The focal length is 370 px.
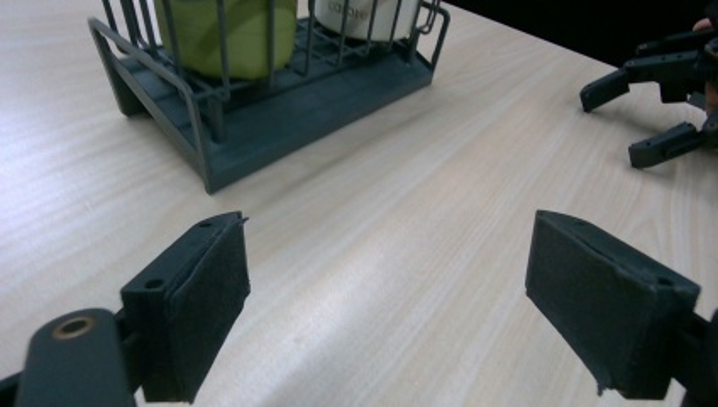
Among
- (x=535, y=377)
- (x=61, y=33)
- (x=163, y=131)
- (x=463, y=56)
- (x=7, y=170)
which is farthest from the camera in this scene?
(x=463, y=56)

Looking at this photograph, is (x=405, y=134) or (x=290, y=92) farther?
(x=405, y=134)

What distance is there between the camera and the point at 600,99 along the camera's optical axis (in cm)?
34.2

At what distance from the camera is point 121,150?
0.210 meters

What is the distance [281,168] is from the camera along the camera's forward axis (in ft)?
0.727

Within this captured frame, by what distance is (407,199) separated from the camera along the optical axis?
220mm

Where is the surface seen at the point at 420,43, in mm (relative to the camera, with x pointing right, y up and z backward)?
(69, 181, -413)

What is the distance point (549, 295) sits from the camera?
8.8 centimetres

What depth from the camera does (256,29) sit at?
17.3cm

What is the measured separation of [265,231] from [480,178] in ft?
0.479

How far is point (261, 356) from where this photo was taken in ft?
0.465

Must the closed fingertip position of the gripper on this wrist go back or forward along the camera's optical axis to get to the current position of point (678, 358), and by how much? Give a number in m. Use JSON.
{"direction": "back", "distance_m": 0.051}

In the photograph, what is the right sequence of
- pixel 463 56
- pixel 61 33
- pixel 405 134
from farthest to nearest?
pixel 463 56 > pixel 61 33 > pixel 405 134

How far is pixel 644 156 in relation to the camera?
10.90 inches

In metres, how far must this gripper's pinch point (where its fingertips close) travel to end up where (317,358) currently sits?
0.067

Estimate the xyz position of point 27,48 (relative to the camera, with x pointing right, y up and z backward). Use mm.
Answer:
(-249, 117, -275)

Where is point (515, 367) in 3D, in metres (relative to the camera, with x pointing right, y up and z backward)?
(0.067, -0.069, -0.156)

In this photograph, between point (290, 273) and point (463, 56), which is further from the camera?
point (463, 56)

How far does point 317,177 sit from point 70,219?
124 mm

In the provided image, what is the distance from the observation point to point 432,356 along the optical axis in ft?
0.502

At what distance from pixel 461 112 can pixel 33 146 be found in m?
0.291

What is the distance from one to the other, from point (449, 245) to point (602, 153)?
194mm

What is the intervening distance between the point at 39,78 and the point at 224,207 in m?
0.180

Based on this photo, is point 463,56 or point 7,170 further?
point 463,56

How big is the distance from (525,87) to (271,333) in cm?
34.9

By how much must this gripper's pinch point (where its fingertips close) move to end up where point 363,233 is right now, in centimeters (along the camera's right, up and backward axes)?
(-0.7, -0.8, -8.2)

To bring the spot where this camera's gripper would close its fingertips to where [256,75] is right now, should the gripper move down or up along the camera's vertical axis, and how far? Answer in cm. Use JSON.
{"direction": "up", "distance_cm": 7.5}
